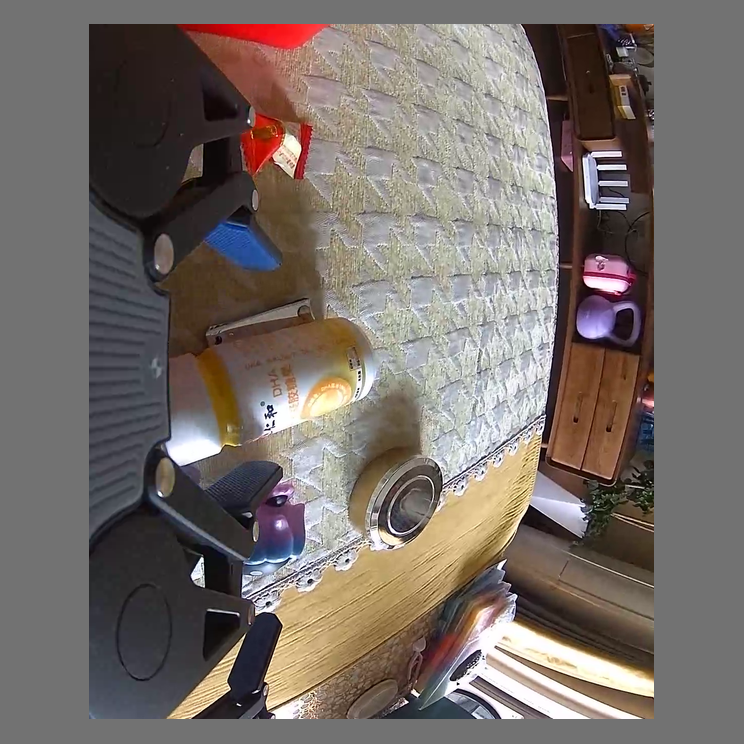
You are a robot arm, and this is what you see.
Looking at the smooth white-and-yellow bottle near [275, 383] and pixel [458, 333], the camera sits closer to the smooth white-and-yellow bottle near [275, 383].
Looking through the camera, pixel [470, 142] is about 268 mm away.
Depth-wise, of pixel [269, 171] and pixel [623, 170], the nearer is pixel [269, 171].
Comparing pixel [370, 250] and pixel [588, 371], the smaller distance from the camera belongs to pixel [370, 250].
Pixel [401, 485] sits 257 mm from the camera.
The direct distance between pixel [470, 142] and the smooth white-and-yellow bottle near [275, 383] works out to 256 mm.
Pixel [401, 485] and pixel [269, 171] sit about 213 mm from each other.
